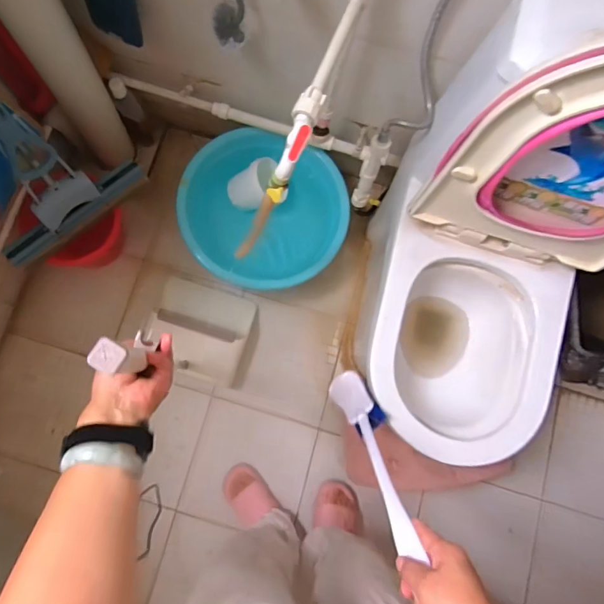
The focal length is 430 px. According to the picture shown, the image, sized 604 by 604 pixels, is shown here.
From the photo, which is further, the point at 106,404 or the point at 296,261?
the point at 296,261

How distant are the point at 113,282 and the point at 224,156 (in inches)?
18.19

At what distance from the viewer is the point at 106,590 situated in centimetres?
30.0

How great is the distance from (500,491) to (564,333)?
59.5 cm

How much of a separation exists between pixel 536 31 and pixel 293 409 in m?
0.933

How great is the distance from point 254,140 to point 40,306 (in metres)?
0.713

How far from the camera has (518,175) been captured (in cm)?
73.3

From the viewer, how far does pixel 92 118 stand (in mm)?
964

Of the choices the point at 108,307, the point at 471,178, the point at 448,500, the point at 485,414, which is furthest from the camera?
the point at 448,500

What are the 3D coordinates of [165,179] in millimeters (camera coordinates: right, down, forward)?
(-391, -348, 1174)

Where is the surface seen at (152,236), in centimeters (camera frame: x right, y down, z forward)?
(-42.4, -18.6, 116.7)

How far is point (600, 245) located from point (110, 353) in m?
0.819

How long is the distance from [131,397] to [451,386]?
0.773 m

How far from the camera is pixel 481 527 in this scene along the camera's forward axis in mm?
1276

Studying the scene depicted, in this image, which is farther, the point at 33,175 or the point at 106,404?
the point at 33,175

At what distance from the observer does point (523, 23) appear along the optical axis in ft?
1.956

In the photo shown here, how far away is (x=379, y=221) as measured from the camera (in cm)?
116.8

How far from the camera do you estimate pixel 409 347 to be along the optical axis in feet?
3.527

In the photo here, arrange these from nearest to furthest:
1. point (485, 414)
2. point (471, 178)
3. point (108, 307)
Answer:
point (471, 178)
point (485, 414)
point (108, 307)

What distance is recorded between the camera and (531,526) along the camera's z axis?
1.228 meters

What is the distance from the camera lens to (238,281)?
1.172 metres

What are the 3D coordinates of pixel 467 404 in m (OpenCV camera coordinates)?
(0.332, 0.208, 0.951)
